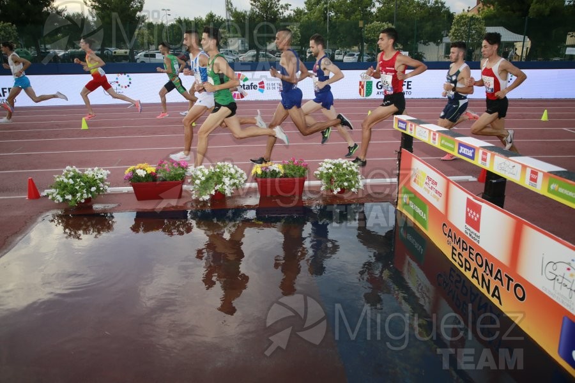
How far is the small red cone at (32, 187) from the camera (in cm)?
714.8
